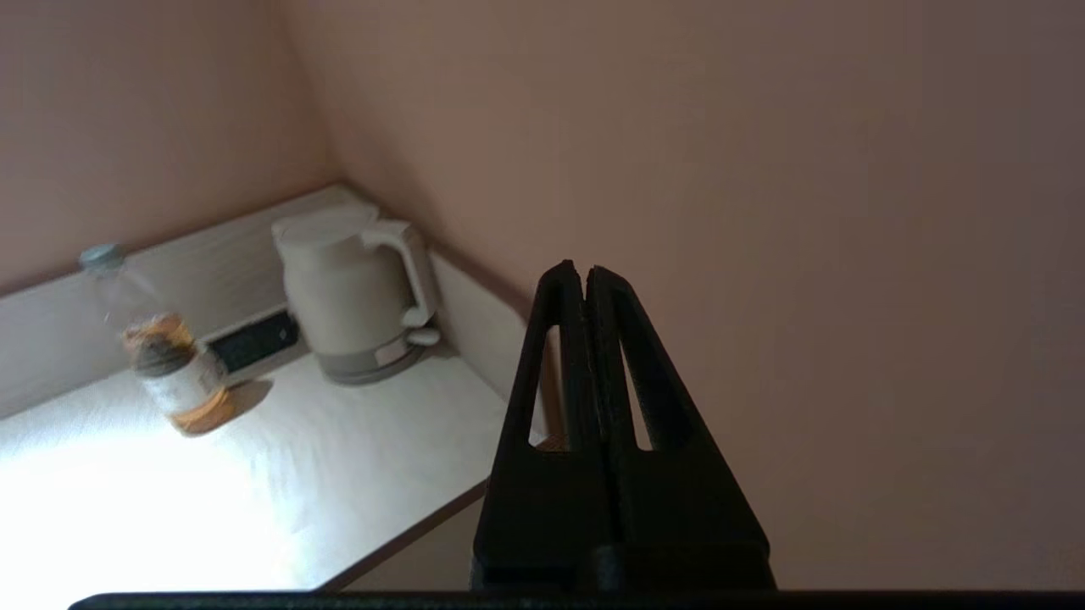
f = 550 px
> Actual length of the small bottle, please. (in cm)
23.0 cm
